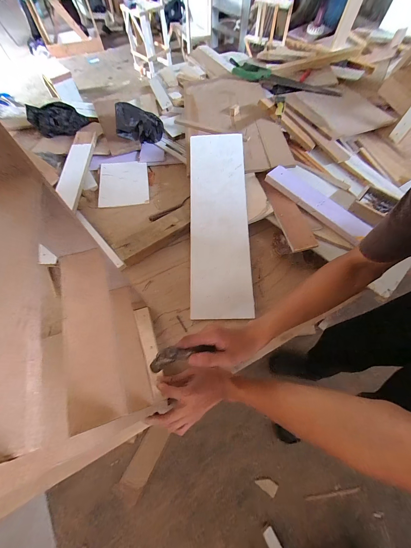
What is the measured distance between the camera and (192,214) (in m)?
0.555

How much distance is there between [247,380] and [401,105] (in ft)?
3.865

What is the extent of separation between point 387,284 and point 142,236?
585mm

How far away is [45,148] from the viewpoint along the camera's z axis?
738mm

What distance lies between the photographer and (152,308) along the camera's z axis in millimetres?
505

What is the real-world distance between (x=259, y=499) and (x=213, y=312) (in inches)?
38.59

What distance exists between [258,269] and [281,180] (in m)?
0.244

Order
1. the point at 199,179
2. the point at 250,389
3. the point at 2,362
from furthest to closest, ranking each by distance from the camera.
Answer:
1. the point at 199,179
2. the point at 250,389
3. the point at 2,362

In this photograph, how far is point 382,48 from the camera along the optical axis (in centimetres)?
112.1

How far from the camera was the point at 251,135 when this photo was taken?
67.4 centimetres

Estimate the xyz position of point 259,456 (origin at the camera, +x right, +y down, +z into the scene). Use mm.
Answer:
(243, 821, 965)

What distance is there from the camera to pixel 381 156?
74.8 cm

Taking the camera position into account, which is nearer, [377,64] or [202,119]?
[202,119]

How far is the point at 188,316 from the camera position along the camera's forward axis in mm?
505

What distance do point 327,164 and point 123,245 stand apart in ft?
2.260

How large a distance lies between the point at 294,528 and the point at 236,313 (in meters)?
1.042

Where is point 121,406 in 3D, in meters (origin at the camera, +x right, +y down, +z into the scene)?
(-0.077, 0.122, 0.197)

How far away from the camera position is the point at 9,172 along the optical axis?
6.60 inches

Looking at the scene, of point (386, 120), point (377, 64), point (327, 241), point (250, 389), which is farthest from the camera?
point (377, 64)

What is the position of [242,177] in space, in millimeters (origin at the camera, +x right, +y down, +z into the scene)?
(103, -269, 597)

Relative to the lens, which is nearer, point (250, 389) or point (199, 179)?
point (250, 389)

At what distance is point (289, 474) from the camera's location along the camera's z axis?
934mm

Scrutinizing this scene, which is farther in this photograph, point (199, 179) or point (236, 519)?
point (236, 519)
